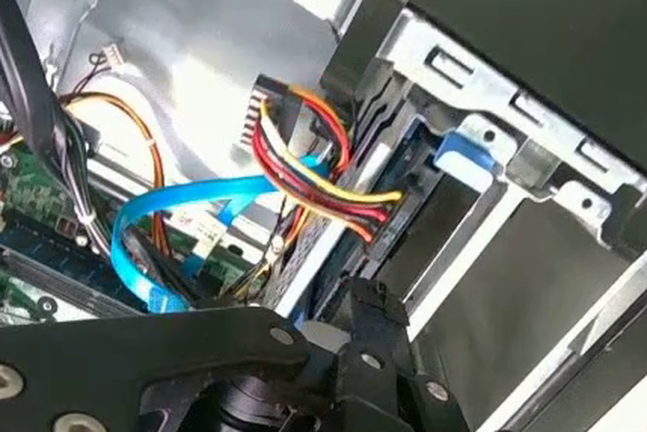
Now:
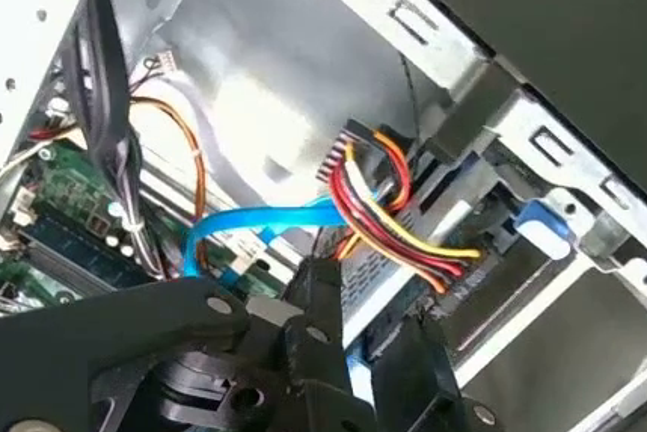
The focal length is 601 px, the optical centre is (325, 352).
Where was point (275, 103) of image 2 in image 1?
[225, 84]
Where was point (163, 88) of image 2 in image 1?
[113, 82]
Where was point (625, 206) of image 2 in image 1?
[539, 123]
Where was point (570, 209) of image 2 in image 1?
[489, 136]
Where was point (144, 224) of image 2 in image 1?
[95, 214]
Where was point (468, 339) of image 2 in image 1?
[410, 289]
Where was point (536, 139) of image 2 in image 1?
[432, 62]
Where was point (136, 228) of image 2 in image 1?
[89, 220]
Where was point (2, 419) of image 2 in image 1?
on the gripper
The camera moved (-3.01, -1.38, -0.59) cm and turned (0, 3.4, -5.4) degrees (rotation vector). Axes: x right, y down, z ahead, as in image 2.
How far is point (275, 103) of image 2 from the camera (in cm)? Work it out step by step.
In image 1: (225, 84)
Lens distortion: small
With the camera's turn undone = (225, 84) rotated by (0, -3.4, 5.4) degrees = (214, 71)
Parallax in x = 214 - 275 = -61 px
Pixels from centre = 214 - 325 = -111 px
Depth = (focal length * move right - pixels from centre * move ahead) / parallax = (601 * (-3.01) - (-111) * (-0.59)) / (-61) = (-1809.01 - 65.49) / (-61) = -1874.5 / (-61) = 30.7 cm
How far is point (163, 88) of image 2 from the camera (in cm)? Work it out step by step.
In image 1: (113, 82)
Lens distortion: small
With the camera's turn undone = (113, 82) rotated by (0, -3.4, 5.4) degrees = (99, 55)
Parallax in x = 99 - 163 = -64 px
Pixels from centre = 99 - 325 = -226 px
Depth = (focal length * move right - pixels from centre * move ahead) / parallax = (601 * (-3.01) - (-226) * (-0.59)) / (-64) = (-1809.01 - 133.34) / (-64) = -1942.35 / (-64) = 30.3 cm
